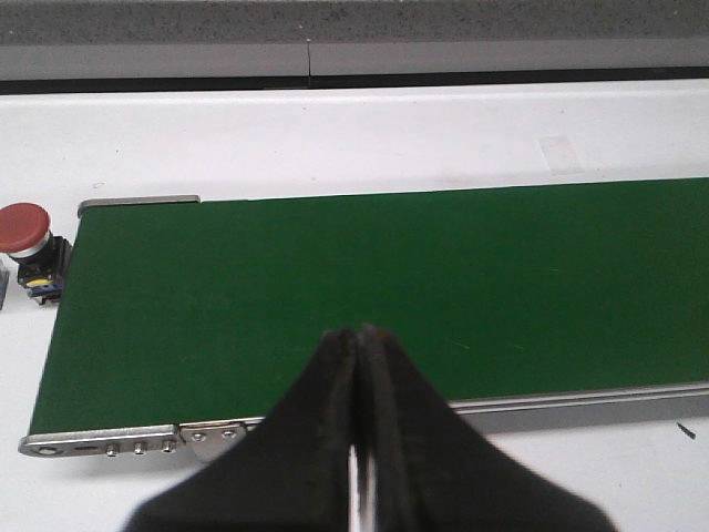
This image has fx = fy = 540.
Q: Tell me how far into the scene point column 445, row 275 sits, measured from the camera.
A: Depth: 341 millimeters.
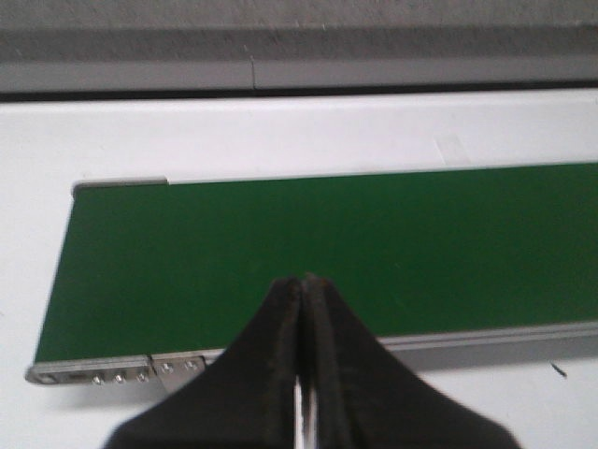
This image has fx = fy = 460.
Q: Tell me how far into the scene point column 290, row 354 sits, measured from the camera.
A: Depth: 84 millimeters.
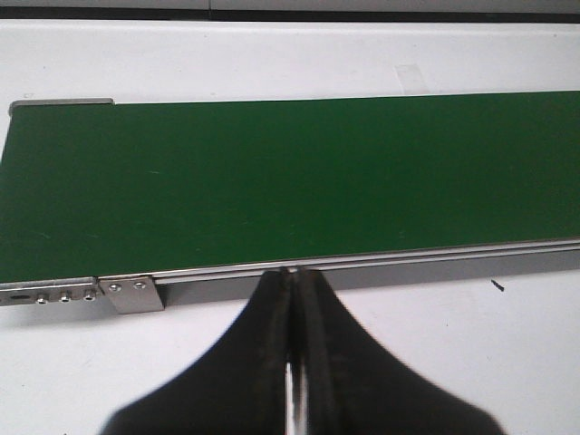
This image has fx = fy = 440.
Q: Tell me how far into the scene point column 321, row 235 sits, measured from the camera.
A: Depth: 319 millimeters.
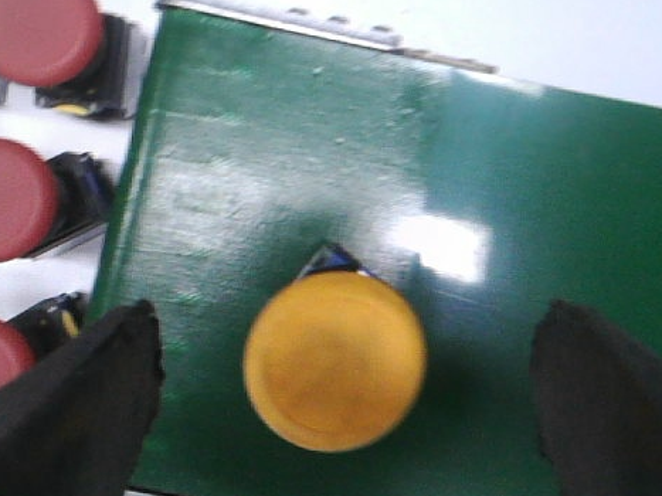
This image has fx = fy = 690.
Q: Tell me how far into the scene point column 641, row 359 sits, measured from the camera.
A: Depth: 95 millimeters.
